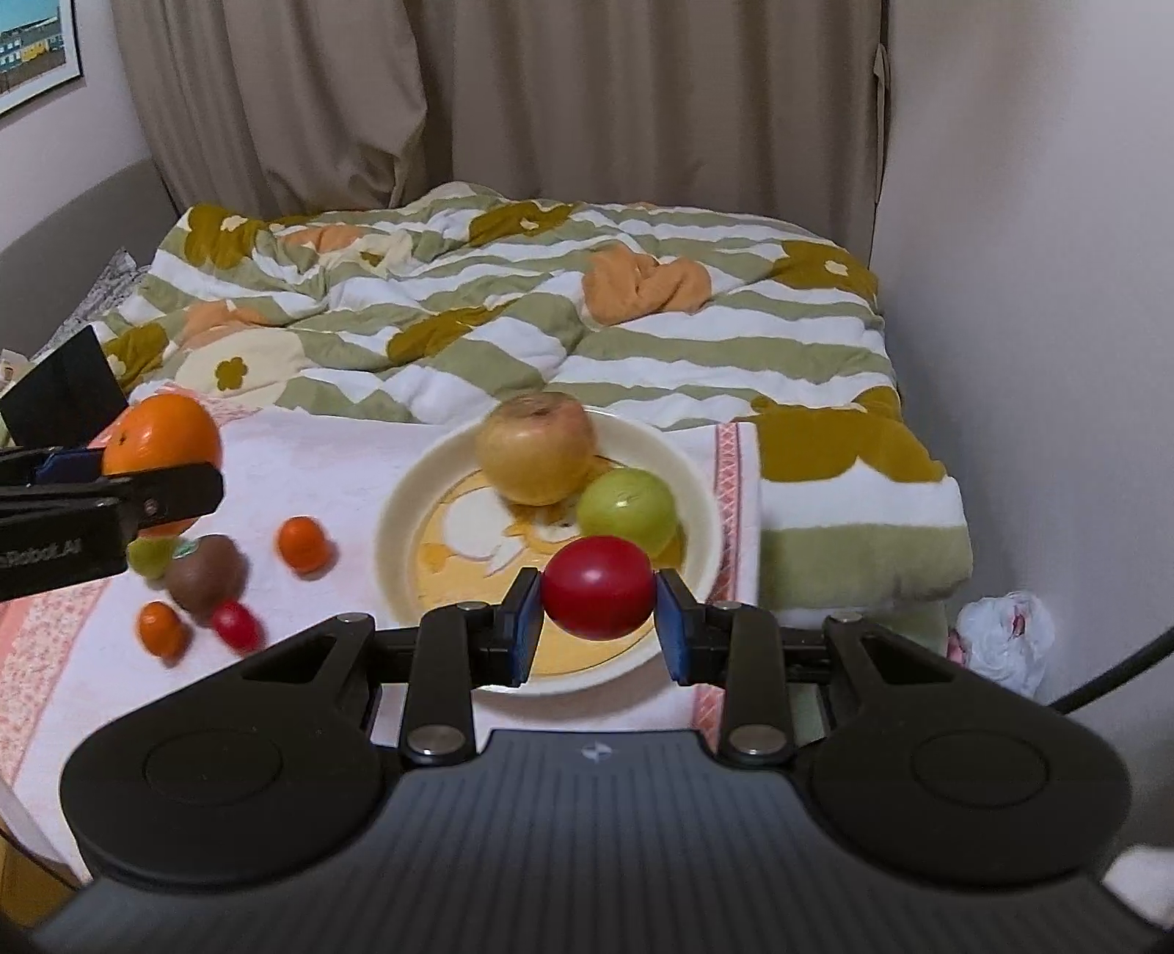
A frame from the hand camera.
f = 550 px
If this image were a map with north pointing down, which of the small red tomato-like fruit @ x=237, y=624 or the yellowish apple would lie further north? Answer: the small red tomato-like fruit
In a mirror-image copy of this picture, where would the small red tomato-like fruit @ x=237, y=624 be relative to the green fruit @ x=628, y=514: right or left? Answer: right
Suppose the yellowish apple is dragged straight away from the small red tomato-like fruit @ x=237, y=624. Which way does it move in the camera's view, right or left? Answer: right
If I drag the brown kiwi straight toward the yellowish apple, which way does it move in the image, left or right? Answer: right
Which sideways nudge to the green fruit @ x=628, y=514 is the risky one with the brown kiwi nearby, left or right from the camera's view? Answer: left
